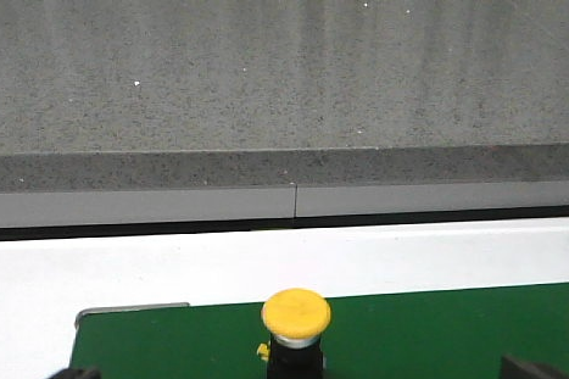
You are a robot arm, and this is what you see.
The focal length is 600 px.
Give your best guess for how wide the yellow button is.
37 millimeters.
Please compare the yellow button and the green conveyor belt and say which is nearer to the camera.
The yellow button.
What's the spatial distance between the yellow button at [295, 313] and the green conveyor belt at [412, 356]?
117 millimeters.
